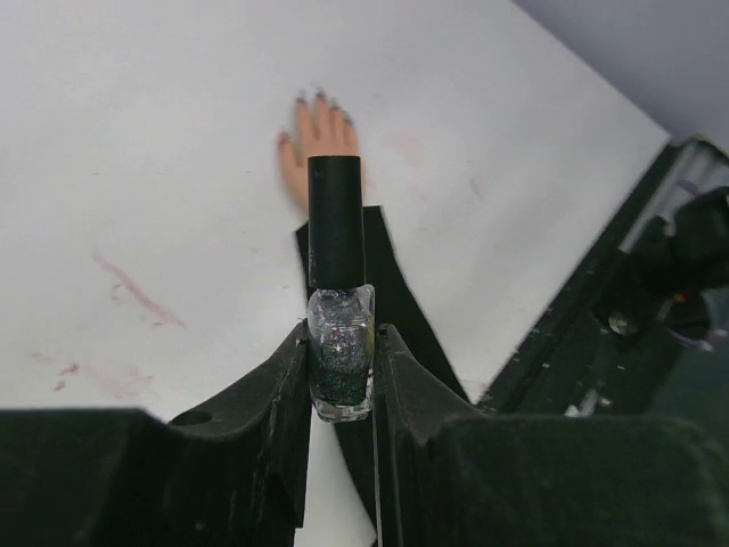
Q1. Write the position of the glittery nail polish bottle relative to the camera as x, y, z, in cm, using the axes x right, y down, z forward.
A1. [-0.7, 0.9, 11.2]

